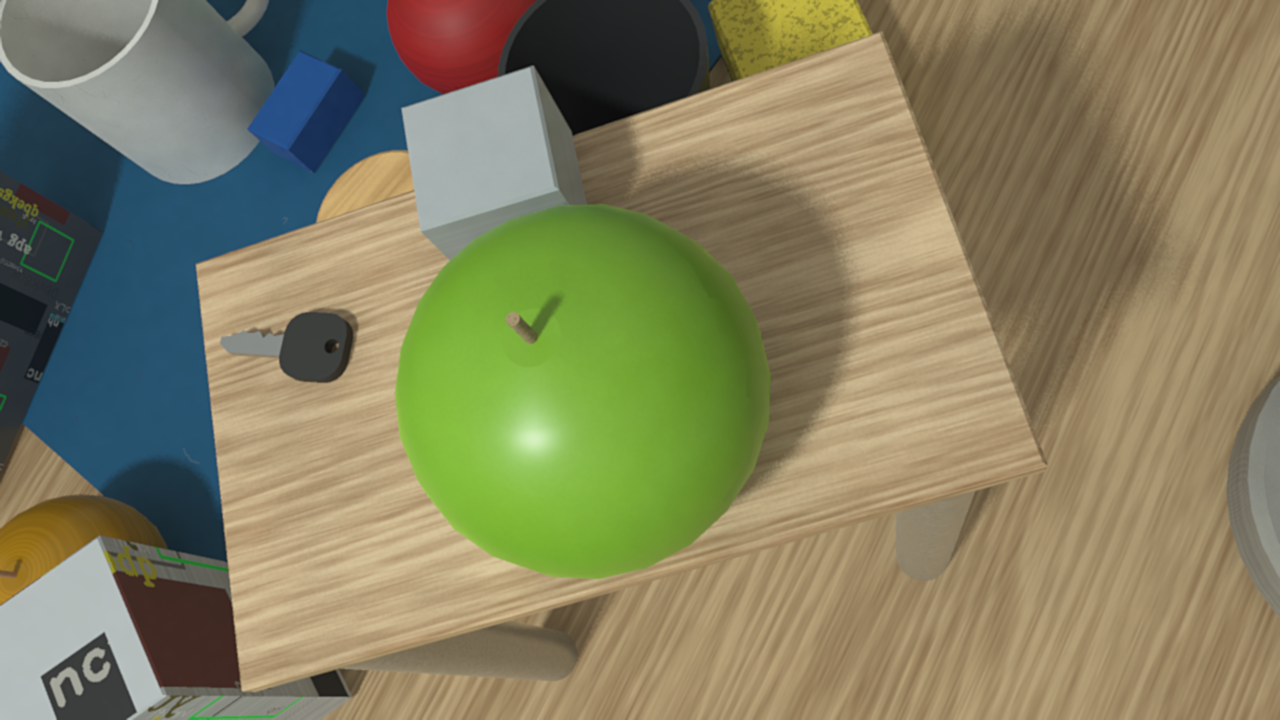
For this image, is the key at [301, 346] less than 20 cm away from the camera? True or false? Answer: false
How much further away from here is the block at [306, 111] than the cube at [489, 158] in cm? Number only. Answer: 27.7
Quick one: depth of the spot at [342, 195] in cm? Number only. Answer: 41.4
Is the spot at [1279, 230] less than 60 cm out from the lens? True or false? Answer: true
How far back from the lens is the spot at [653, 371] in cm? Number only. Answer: 19.4
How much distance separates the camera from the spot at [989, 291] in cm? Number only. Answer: 46.0
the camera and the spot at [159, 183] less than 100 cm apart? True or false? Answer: true
